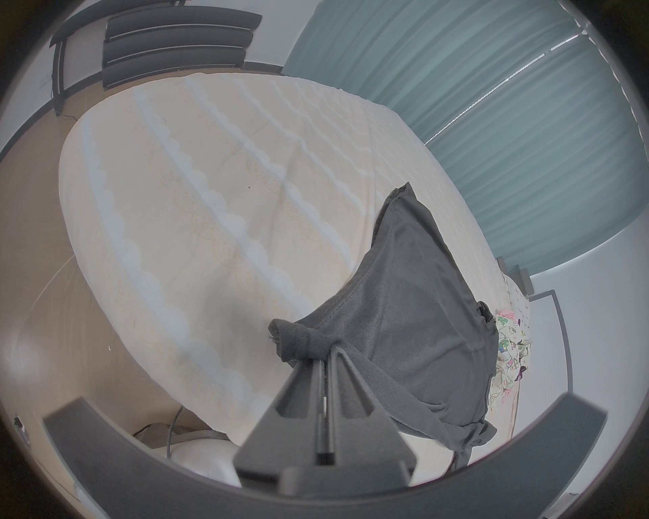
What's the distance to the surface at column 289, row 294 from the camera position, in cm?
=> I'd say 13.8 centimeters.
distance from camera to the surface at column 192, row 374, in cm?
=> Approximately 8.6 centimeters.
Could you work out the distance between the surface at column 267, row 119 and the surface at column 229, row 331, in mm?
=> That's roughly 271 millimeters.
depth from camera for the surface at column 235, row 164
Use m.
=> Close to 0.152 meters.
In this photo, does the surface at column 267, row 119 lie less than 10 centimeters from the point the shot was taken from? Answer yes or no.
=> no
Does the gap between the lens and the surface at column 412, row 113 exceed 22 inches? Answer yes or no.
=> yes
